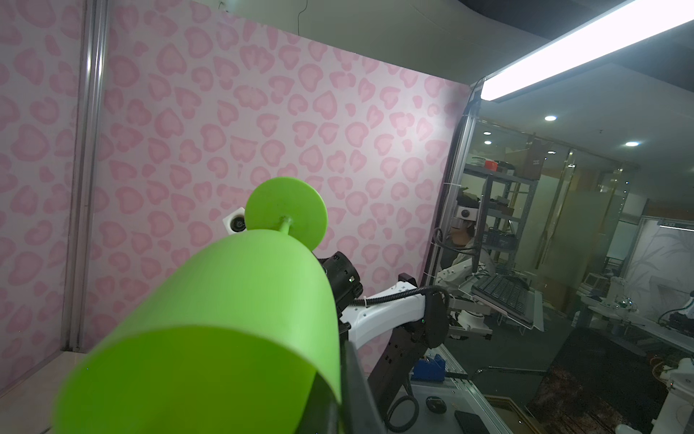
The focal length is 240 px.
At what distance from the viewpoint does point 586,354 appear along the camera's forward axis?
1.205 meters

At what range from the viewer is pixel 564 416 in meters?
1.220

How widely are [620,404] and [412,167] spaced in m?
1.371

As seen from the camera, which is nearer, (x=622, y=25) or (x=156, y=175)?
(x=622, y=25)

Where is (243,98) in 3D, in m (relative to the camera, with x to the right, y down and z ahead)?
(-0.269, -0.315, 0.690)

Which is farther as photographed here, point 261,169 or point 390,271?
point 390,271

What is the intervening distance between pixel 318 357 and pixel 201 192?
76.0 centimetres

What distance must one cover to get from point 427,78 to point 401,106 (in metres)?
0.110

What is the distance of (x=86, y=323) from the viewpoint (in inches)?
28.09

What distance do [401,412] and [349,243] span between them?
479 millimetres

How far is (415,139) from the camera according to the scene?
0.758m

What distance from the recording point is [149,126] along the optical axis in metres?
0.664

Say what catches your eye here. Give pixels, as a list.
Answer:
- bowl (232, 300)

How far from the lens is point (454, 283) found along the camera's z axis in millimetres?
731

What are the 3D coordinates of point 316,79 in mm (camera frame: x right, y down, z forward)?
(-62, -377, 710)

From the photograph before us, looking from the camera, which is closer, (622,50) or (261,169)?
(622,50)

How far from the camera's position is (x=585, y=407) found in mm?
1153

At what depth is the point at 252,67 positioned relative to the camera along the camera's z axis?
68.2 centimetres
